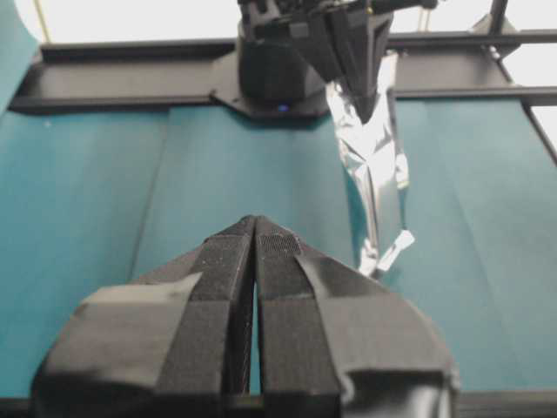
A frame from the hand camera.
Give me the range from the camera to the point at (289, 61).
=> 66.3 cm
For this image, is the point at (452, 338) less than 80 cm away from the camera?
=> yep
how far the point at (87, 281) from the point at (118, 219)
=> 8.5 cm
